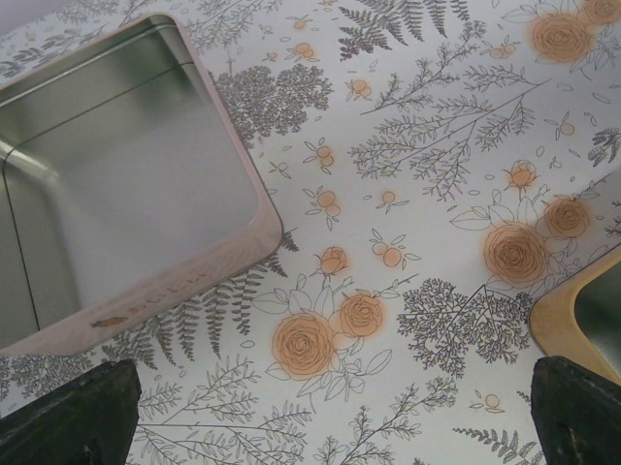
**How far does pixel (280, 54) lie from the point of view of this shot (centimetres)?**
33.9 cm

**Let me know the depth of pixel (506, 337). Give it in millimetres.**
248 mm

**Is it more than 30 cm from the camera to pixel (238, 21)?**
yes

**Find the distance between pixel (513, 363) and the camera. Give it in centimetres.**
24.3 cm

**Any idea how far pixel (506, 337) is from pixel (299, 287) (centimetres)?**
13.1 cm

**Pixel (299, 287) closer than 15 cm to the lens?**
no

